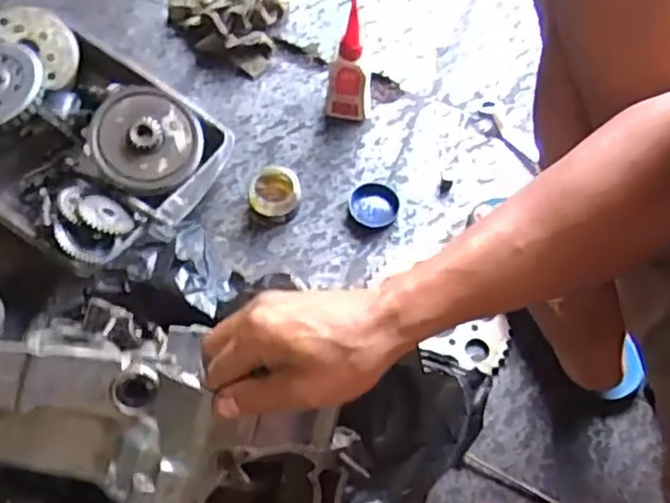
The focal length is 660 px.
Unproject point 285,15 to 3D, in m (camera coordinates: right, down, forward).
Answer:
(-0.069, -0.330, 0.922)

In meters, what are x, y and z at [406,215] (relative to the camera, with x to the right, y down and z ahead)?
(0.087, -0.044, 0.797)

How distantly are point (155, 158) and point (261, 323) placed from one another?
0.415m

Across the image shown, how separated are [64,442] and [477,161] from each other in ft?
1.948

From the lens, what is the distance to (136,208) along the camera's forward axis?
73.7 cm

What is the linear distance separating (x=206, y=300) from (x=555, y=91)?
0.336 meters

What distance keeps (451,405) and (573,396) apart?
235 mm

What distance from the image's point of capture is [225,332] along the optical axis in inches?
16.33

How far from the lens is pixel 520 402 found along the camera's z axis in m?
0.699

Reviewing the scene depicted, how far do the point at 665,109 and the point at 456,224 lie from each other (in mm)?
405

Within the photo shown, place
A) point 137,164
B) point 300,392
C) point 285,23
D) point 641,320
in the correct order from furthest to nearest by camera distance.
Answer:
1. point 285,23
2. point 137,164
3. point 641,320
4. point 300,392

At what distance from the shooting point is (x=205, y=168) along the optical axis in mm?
759

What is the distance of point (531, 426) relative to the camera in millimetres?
689

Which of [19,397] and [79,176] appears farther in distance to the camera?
[79,176]

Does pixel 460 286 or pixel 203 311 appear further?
pixel 203 311

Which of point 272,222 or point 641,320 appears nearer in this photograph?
point 641,320

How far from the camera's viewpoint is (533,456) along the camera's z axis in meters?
0.674

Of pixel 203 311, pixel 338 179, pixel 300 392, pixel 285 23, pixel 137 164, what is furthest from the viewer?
pixel 285 23

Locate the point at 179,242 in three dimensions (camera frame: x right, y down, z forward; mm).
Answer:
(-140, -8, 595)

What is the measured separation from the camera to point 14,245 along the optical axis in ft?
2.540

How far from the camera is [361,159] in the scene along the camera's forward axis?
0.829m

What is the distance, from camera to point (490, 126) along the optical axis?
85.8cm

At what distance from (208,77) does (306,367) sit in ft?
1.960
